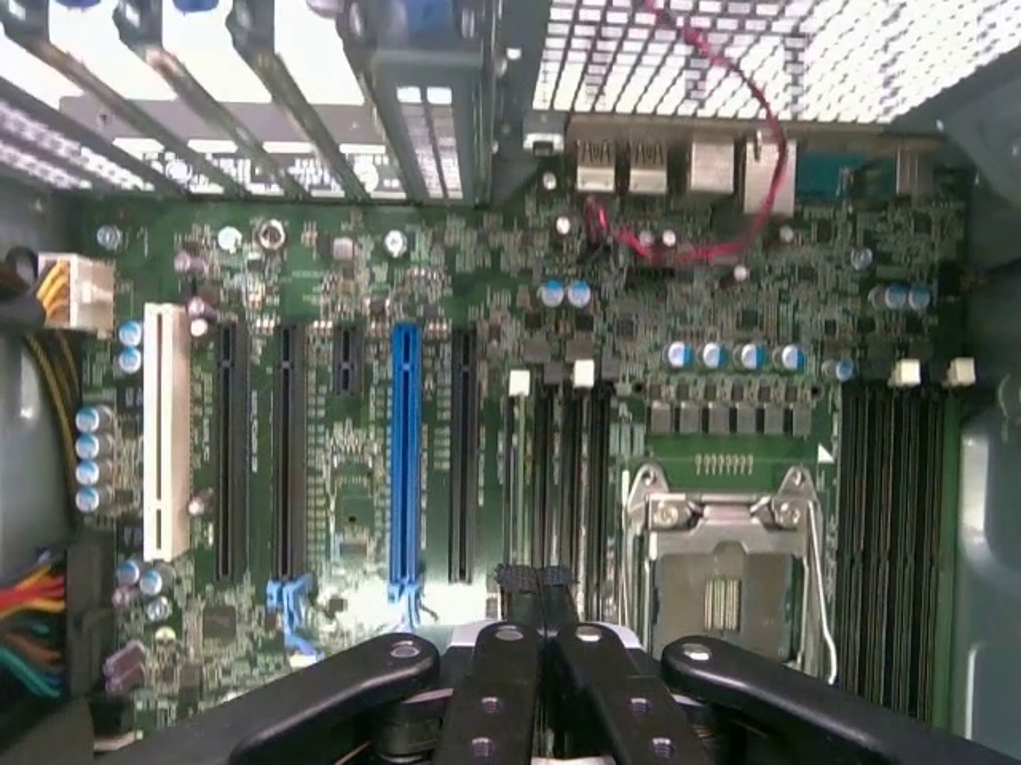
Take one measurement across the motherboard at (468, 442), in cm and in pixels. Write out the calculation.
Real size ≈ 27.4 cm
Edges: (78, 470), (842, 416)
Size in pixels = sqrt((842 - 78)^2 + (470 - 416)^2) = 766 px
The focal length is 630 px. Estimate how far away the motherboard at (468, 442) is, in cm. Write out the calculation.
Depth = focal length * real size / size in pixels = 630 * 27.4 / 766 = 22.5 cm
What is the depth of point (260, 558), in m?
0.23
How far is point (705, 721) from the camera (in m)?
0.10
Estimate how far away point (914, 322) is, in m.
0.23
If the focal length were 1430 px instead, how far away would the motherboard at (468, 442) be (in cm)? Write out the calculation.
Depth = focal length * real size / size in pixels = 1430 * 27.4 / 766 = 51.2 cm
